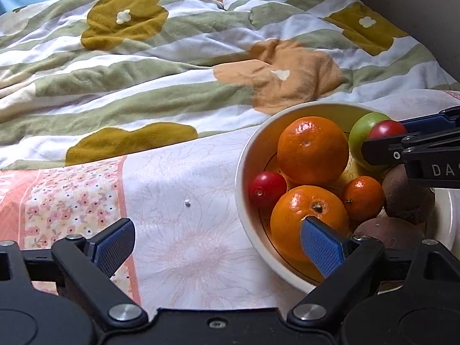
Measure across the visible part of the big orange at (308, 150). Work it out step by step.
True span ≈ 6.1 cm
Edges: (276, 149), (349, 152)
Span in the image = √((349 - 276)² + (152 - 149)²) = 73 px
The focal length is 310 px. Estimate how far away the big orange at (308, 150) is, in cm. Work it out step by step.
Depth = focal length · true span / span in the image = 310 · 6.1 / 73 = 25.9 cm
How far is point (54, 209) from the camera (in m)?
0.268
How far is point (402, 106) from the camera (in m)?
0.341
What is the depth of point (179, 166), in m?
0.299
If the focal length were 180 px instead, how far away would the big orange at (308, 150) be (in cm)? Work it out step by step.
Depth = focal length · true span / span in the image = 180 · 6.1 / 73 = 15.0 cm
